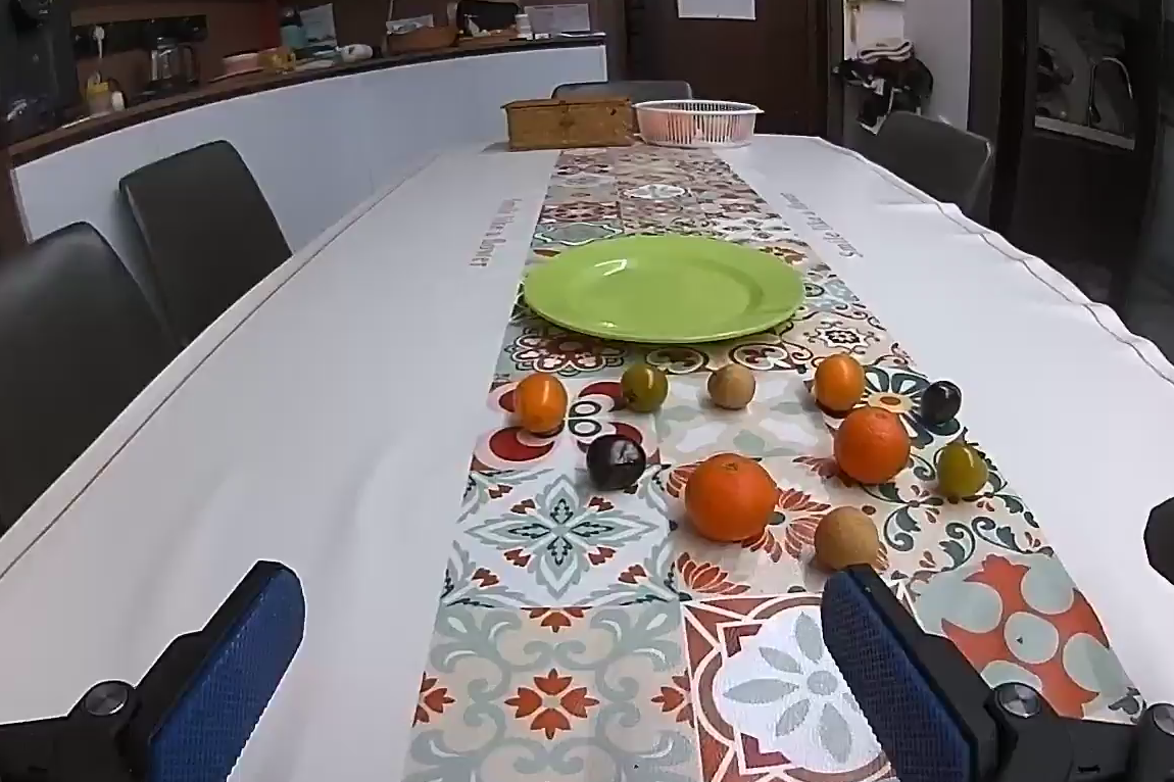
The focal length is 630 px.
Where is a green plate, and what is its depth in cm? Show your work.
Pixel: (640, 287)
Edge pixels: (524, 289), (801, 289)
Size in the image = 801 − 524 = 277 px
Real size ≈ 21.9 cm
Distance = focal length × real size ÷ size in the image = 630 × 21.9 ÷ 277 = 49.8 cm
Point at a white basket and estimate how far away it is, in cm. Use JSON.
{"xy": [663, 120], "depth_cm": 117.2}
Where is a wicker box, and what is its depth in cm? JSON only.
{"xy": [538, 126], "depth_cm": 120.1}
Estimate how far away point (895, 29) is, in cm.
201.5
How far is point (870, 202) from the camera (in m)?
0.770
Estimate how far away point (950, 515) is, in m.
0.265
